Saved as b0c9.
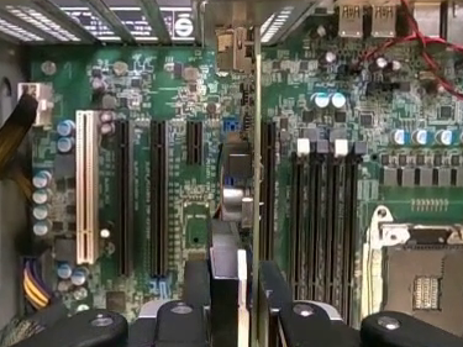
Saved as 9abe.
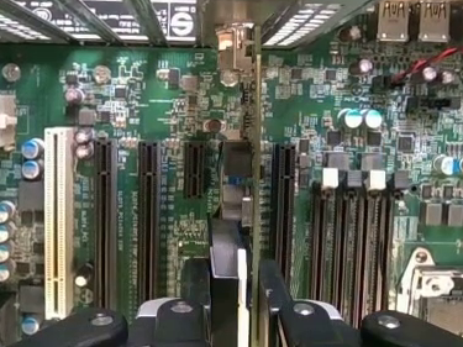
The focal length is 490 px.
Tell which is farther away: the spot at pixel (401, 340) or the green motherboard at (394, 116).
The green motherboard at (394, 116).

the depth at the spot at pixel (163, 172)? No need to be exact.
Approx. 0.23 m.

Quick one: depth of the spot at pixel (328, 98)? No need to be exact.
Approx. 0.23 m.

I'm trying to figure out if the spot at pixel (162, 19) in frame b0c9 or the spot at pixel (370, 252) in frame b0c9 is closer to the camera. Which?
The spot at pixel (162, 19) in frame b0c9.

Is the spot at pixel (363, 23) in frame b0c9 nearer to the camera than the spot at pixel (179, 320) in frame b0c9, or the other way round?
The spot at pixel (179, 320) in frame b0c9.

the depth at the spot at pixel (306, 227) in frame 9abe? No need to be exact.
Approx. 0.23 m.

